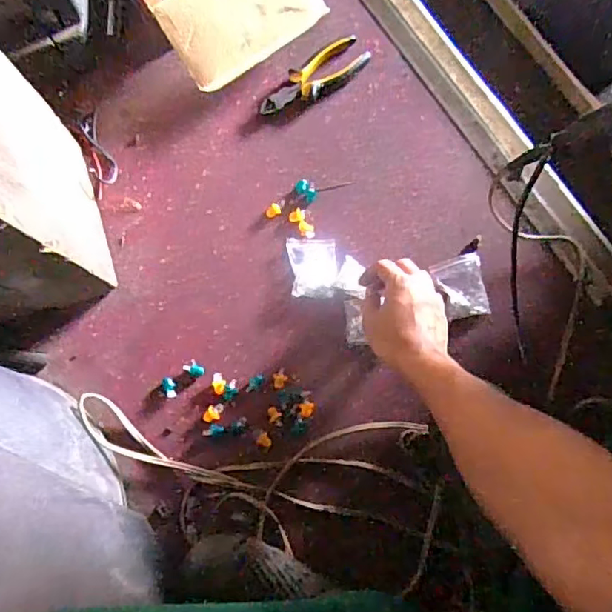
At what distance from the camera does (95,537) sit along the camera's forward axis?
510mm

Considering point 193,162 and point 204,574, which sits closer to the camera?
point 204,574

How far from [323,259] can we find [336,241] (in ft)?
0.111

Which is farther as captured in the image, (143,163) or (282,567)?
(143,163)

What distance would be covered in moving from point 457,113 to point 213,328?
416 millimetres

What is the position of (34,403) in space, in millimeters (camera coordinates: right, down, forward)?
(-268, 96, 558)

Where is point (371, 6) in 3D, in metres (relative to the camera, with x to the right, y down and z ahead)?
(0.088, -0.402, 0.757)

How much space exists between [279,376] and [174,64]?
1.390 ft

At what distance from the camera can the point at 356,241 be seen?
702 millimetres

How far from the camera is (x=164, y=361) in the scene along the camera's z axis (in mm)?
684

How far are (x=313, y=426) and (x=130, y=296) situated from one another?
0.272 m

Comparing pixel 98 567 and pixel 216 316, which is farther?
pixel 216 316

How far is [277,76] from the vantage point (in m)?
0.732

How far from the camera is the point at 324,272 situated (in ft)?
2.238

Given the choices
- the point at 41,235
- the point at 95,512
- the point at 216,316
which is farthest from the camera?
the point at 216,316

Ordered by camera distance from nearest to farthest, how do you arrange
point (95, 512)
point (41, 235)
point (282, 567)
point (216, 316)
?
point (41, 235), point (95, 512), point (282, 567), point (216, 316)

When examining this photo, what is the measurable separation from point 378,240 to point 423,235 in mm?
56

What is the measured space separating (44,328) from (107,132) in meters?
0.262

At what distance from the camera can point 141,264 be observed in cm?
70.0

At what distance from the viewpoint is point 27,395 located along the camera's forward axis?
559 millimetres

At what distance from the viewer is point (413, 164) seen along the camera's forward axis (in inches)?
28.56

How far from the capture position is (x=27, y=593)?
1.303ft

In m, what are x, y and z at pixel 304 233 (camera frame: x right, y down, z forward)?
(-0.001, -0.090, 0.697)
